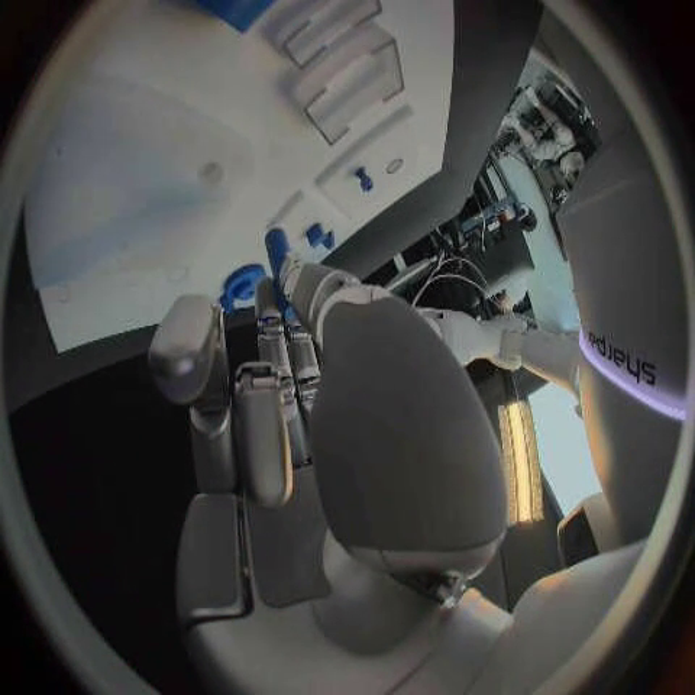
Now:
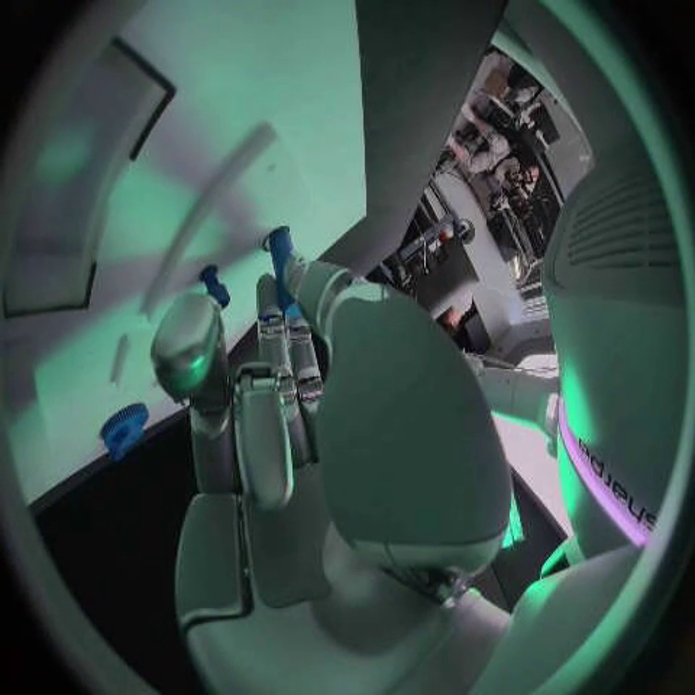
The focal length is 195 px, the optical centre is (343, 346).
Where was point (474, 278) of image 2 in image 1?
[530, 266]
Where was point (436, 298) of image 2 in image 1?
[491, 277]
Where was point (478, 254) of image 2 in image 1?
[537, 243]
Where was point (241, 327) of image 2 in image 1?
[343, 234]
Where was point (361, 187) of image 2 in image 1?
[441, 148]
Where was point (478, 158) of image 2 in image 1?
[543, 146]
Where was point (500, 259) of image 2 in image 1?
[559, 254]
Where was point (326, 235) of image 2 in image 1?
[415, 177]
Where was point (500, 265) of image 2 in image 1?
[558, 263]
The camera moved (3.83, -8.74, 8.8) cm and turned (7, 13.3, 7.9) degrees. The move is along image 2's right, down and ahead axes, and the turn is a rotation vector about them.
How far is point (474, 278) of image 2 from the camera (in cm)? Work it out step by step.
Same point in image 1: (530, 266)
Lens distortion: too large to triangulate
Estimated depth ≈ 122.0 cm
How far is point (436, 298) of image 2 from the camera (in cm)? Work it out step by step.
Same point in image 1: (491, 277)
Lens distortion: too large to triangulate
Estimated depth ≈ 136.2 cm
